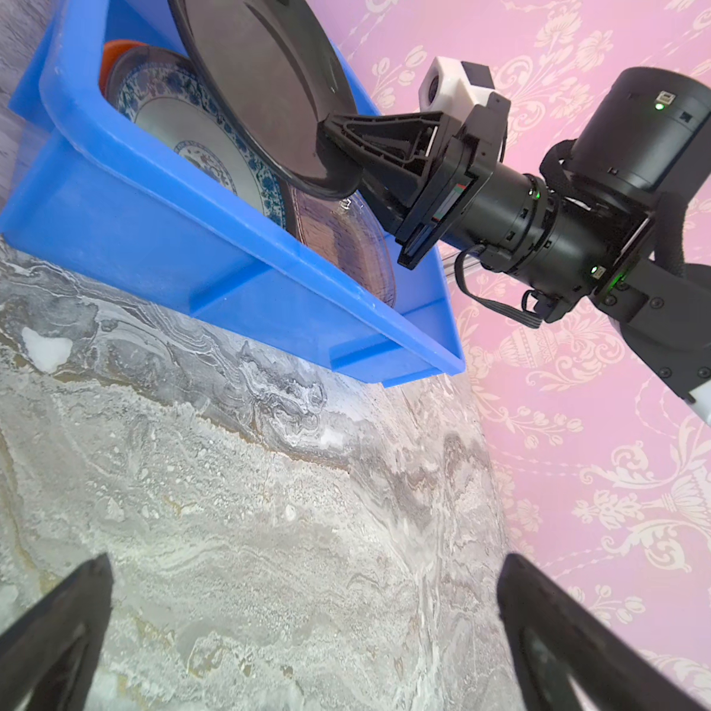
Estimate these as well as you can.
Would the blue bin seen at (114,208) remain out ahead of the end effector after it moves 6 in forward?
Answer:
no
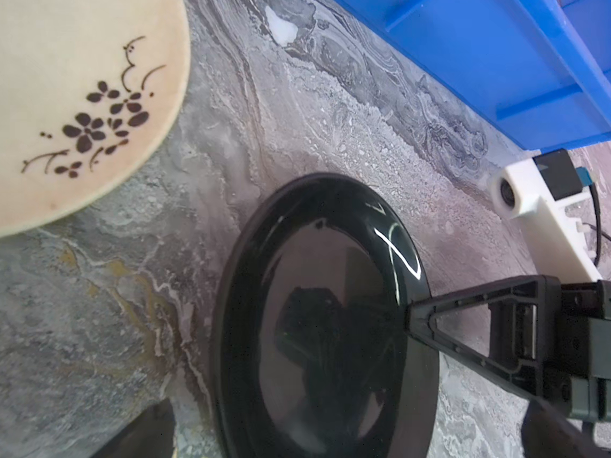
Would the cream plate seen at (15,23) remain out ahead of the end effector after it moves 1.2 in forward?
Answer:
yes
